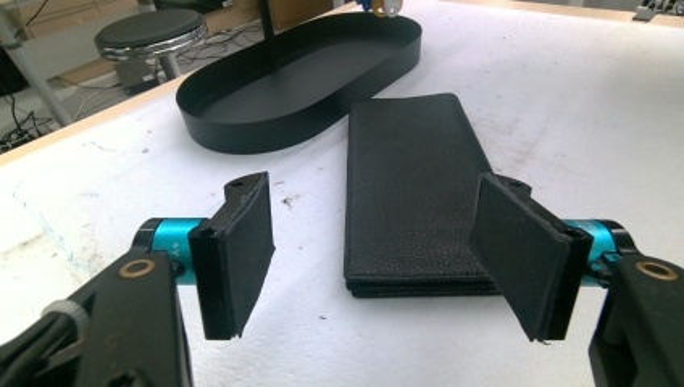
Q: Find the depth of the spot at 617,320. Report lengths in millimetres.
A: 67 mm from the camera.
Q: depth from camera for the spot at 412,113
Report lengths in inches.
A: About 11.3 in.
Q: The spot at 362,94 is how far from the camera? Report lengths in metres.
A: 0.331 m.
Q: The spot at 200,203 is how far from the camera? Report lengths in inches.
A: It's about 9.9 in away.
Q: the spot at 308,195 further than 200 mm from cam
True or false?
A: true
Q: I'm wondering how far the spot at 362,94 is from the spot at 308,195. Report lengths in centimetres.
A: Estimated: 13.3 cm.
